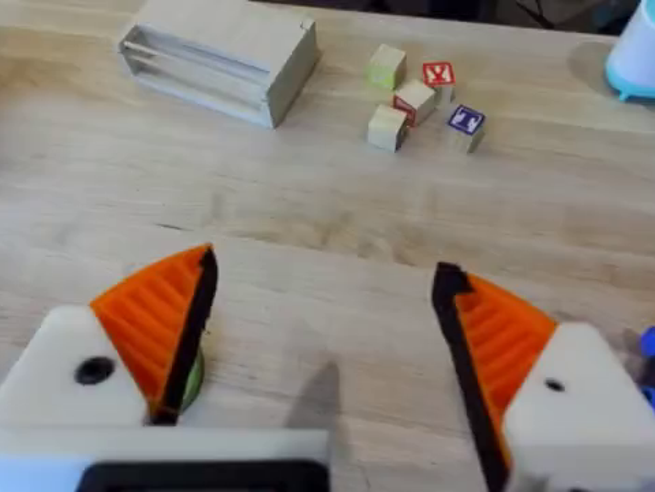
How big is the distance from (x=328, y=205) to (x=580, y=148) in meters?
0.26

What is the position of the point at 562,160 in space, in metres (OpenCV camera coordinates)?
(0.230, -0.084, 0.491)

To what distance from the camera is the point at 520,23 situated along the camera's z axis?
1.70 m

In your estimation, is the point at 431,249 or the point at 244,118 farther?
the point at 244,118

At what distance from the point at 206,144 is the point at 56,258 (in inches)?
7.20

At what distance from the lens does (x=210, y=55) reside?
1.696ft

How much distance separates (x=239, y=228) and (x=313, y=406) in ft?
0.58

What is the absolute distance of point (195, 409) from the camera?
40.7 cm

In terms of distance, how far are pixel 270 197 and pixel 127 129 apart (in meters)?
0.18

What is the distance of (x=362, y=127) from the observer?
20.42 inches

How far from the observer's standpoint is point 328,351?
422 millimetres

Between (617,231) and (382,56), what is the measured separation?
283mm

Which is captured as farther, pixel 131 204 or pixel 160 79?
pixel 160 79

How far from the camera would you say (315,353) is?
42.1cm

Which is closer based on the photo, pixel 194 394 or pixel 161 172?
pixel 194 394

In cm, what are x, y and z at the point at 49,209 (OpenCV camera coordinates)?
(-27.7, -3.6, 49.2)

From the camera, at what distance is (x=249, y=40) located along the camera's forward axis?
509 mm

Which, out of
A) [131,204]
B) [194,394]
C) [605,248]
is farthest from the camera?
[131,204]

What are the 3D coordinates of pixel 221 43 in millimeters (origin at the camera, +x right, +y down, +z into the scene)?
(-109, -208, 508)

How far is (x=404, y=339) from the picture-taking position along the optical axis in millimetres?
424

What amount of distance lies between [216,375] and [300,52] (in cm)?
33.0

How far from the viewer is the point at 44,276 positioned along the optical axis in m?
0.46

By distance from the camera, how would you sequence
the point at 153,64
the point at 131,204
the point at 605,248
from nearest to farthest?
the point at 605,248 → the point at 131,204 → the point at 153,64
